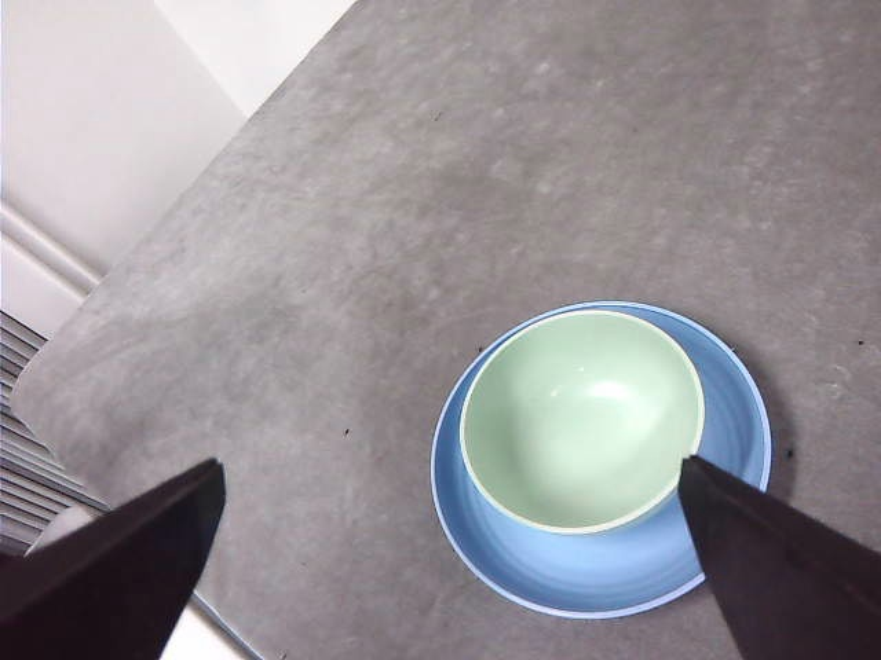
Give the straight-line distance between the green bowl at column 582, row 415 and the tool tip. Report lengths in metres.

0.297

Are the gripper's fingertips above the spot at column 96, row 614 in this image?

yes

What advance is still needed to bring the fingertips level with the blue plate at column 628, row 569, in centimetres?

16.3

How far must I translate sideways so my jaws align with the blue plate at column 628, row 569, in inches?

right 3.7

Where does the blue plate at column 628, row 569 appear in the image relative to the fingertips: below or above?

below

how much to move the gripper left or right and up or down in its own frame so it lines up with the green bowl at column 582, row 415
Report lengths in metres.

right 0.086; down 0.129

